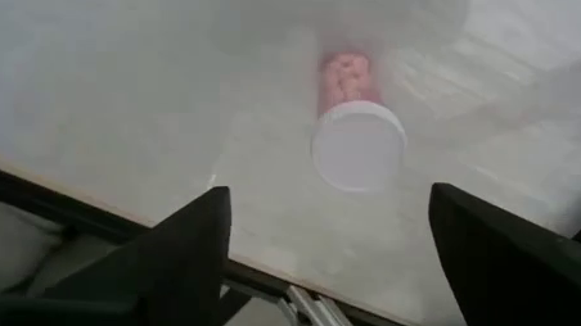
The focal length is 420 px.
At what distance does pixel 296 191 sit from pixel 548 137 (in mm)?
115

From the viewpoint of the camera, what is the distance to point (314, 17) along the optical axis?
16.1 cm

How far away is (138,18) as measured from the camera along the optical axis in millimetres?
168

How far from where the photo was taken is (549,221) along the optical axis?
0.202m

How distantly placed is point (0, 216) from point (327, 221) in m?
0.190

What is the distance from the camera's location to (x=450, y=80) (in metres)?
0.169

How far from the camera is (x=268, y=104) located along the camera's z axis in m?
0.184

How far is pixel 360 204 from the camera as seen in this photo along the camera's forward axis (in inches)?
8.22

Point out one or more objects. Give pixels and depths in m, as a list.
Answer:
- small pinkish bottle (350,114): 0.116 m

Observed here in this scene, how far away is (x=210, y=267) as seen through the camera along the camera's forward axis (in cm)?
8.9

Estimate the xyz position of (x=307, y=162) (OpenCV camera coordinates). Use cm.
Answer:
(0.8, -0.1, 19.8)

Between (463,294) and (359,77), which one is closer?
(463,294)

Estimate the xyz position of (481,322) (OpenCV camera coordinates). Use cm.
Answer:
(3.9, 3.2, 8.6)

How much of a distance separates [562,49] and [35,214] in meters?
0.267

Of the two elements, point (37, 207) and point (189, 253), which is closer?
point (189, 253)

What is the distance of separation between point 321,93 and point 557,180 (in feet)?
0.379

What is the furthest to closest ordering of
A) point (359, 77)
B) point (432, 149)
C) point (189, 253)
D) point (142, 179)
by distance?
point (142, 179) > point (432, 149) > point (359, 77) > point (189, 253)

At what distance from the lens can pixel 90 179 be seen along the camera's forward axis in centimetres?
21.8
